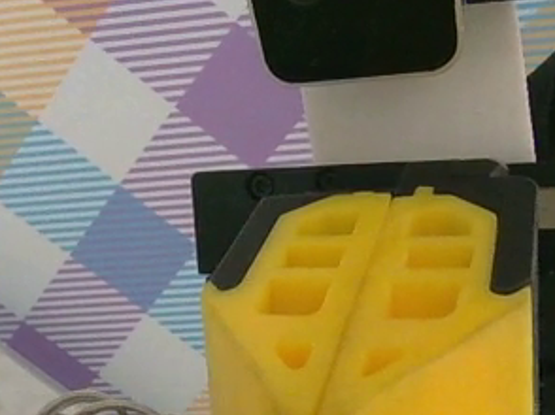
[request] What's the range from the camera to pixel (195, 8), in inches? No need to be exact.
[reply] 24 in
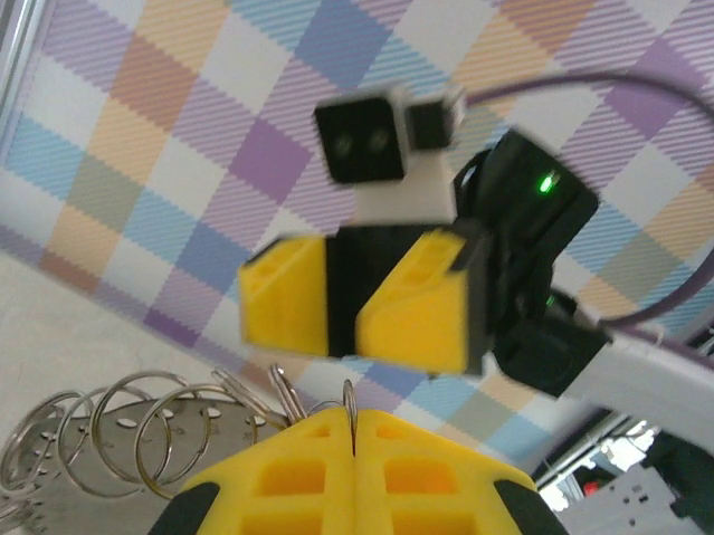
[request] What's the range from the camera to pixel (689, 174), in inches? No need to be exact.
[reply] 23 in
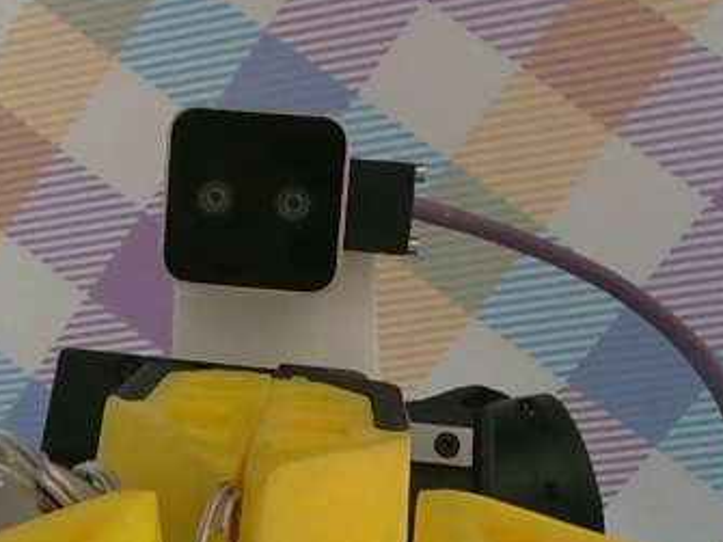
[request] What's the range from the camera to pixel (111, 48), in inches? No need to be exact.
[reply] 26 in
